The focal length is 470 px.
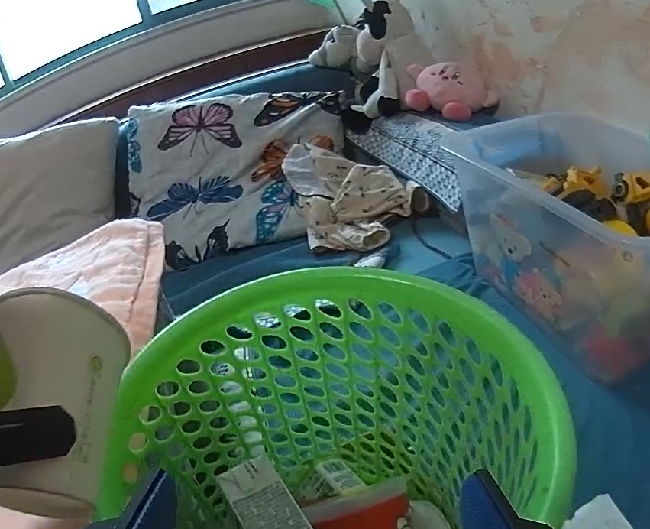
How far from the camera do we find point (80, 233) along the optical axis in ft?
3.717

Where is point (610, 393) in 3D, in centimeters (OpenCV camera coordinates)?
(38.8, 15.6, 53.4)

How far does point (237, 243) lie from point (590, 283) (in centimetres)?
79.8

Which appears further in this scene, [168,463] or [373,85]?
[373,85]

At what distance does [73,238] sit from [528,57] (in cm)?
116.6

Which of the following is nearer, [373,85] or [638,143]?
[638,143]

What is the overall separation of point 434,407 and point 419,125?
0.849m

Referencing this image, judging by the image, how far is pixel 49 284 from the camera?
1.642 ft

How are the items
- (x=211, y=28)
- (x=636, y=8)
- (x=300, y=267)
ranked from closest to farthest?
1. (x=636, y=8)
2. (x=300, y=267)
3. (x=211, y=28)

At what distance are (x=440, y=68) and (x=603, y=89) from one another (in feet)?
1.424

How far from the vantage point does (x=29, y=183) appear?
1.094m

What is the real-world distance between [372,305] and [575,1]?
2.424ft

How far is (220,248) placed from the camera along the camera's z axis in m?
1.117

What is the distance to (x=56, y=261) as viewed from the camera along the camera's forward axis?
562 mm

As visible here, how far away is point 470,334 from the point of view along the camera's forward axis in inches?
11.78

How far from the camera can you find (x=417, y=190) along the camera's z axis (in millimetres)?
1023

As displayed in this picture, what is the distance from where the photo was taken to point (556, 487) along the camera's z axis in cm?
18.1

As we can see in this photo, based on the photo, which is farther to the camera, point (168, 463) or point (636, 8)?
point (636, 8)

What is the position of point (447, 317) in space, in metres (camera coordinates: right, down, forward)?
(0.083, 0.035, 0.313)

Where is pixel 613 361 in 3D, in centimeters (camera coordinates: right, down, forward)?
(38.6, 11.3, 53.5)

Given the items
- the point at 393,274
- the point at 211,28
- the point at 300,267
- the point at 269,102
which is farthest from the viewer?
the point at 211,28

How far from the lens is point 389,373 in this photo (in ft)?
1.197

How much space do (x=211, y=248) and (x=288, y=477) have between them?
796mm
